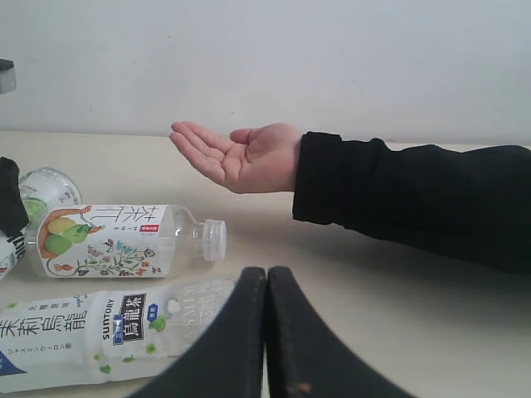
To line the gripper up with the pear-label bottle at (108, 240), it needs to move 0.138 m to the left.
The TCP reaches the blue-label bottle at (82, 335) after a tool-frame translation of 0.120 m to the left, 0.120 m down and 0.123 m forward.
From the lens, the pear-label bottle at (108, 240) is about 0.371 m away.
